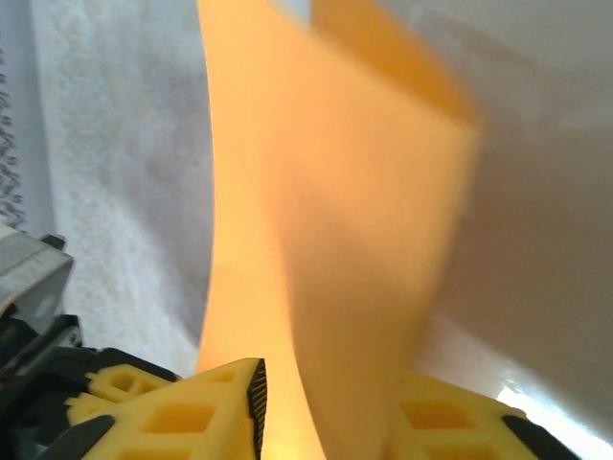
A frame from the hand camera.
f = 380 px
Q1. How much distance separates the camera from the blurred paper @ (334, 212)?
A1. around 12.8 cm

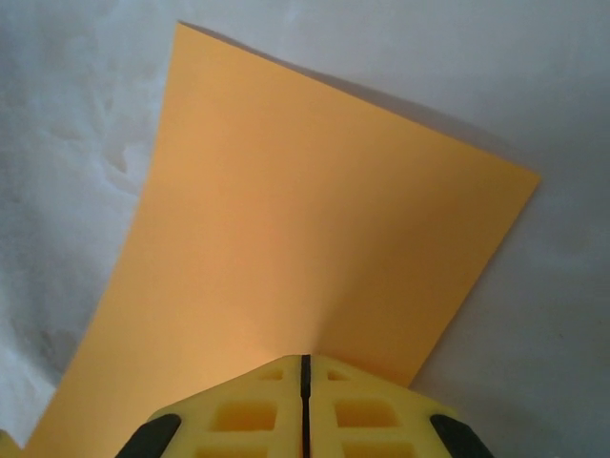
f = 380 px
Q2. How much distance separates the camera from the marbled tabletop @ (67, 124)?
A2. around 14.2 cm

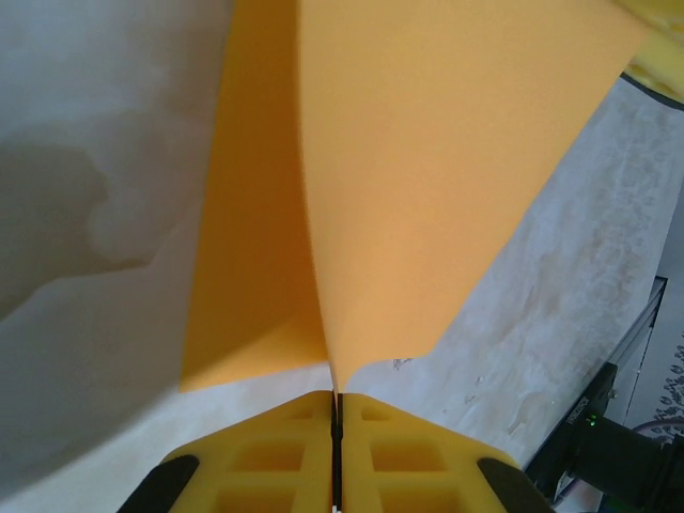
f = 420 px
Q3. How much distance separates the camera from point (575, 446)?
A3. around 37.7 cm

